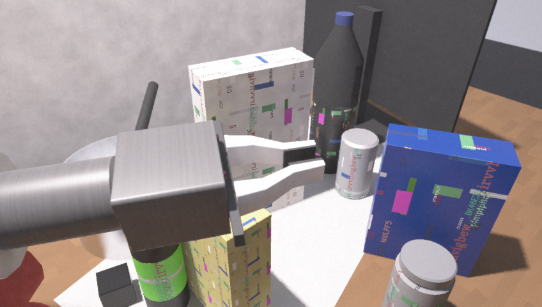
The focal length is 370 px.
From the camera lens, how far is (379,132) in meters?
0.896

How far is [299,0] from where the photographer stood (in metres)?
1.204

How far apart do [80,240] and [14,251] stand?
398mm

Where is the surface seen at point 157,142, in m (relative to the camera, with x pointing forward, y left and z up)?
(0.232, 0.071, 0.007)

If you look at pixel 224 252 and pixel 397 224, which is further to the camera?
pixel 397 224

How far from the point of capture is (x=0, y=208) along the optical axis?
0.666 feet

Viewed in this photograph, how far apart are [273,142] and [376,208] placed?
0.340 m

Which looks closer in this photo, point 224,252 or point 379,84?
point 224,252

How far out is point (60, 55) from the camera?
81.4 cm

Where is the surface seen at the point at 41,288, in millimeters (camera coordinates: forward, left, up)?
(545, 336, -197)

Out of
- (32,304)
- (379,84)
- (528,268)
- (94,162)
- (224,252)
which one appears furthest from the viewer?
(379,84)

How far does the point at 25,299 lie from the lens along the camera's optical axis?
0.405 metres

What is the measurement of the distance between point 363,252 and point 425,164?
19.7 cm

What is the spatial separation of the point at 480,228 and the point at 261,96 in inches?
13.93

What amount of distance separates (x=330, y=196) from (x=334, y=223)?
0.235 feet

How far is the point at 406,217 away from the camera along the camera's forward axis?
539 millimetres

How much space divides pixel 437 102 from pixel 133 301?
2.088 feet

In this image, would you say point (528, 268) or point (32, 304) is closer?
point (32, 304)

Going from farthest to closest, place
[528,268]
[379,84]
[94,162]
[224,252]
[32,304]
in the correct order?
[379,84] → [528,268] → [32,304] → [224,252] → [94,162]

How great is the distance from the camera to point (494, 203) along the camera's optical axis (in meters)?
0.484

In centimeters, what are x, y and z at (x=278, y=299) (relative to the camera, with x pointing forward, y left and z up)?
(53.3, -1.1, -20.8)

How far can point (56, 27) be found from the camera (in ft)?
2.577

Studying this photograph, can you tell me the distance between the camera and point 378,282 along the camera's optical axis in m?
0.558
